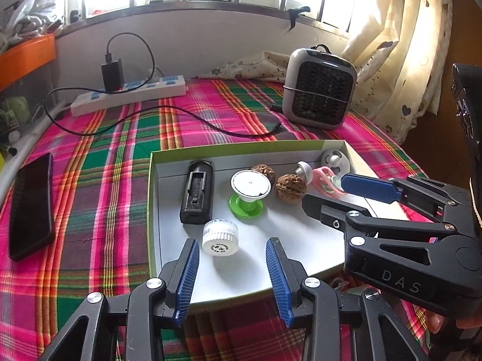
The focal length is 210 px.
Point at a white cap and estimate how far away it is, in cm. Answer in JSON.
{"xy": [220, 242], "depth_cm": 14.4}
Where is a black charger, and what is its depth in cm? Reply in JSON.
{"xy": [198, 191], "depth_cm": 17.8}
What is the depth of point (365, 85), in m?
0.606
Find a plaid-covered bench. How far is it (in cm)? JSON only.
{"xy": [98, 150], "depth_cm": 24.3}
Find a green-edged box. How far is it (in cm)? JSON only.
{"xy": [232, 148], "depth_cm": 21.0}
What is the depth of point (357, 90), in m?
0.634
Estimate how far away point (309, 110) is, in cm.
30.2
